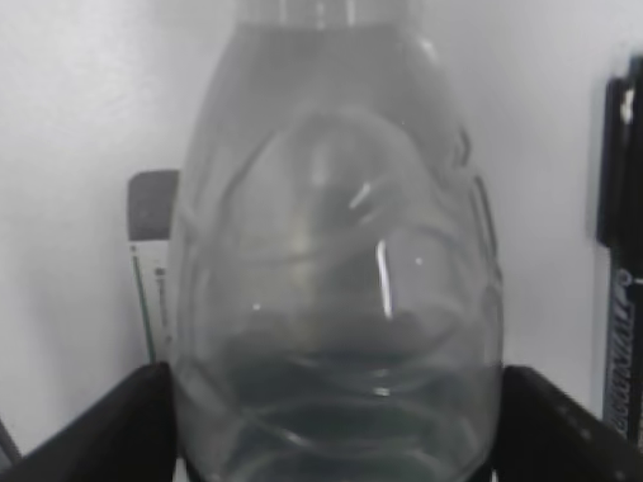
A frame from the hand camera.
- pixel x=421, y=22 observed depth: 125 mm.
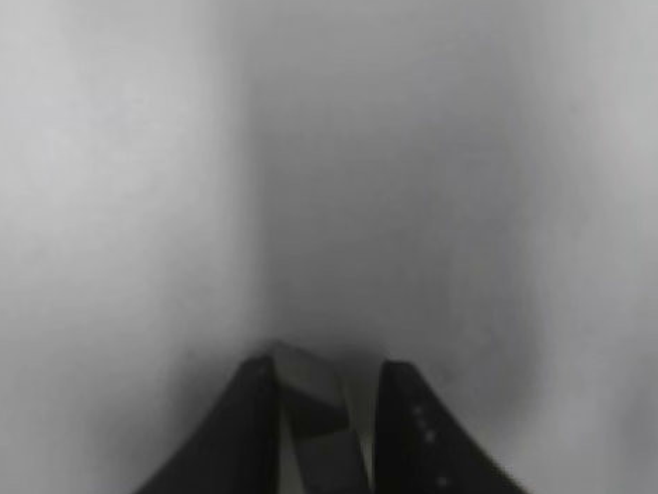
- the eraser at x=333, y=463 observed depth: 116 mm.
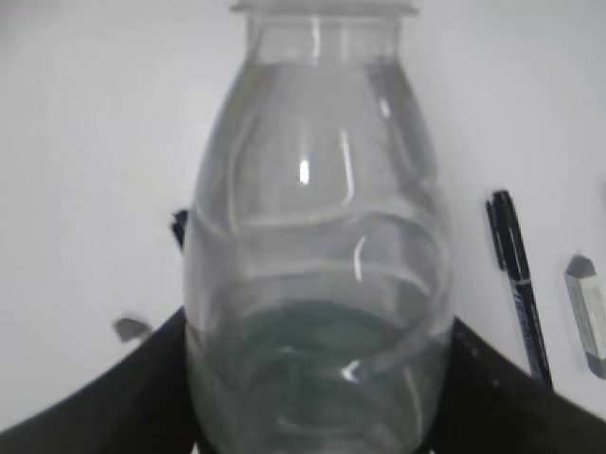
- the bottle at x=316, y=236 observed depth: 259 mm.
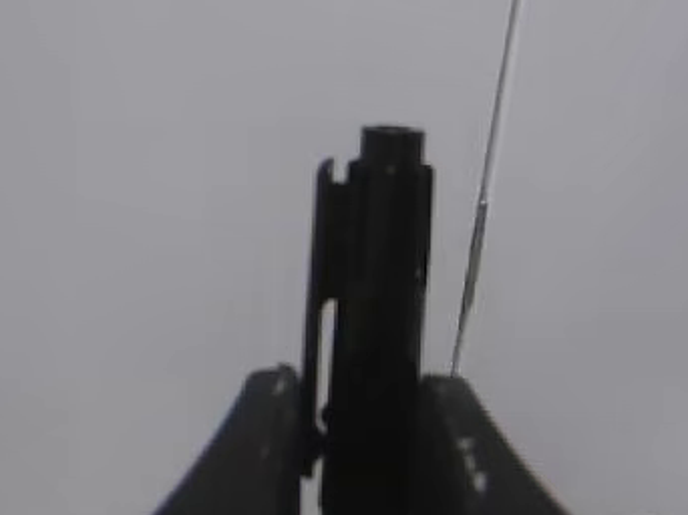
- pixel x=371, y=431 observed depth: 111 mm.
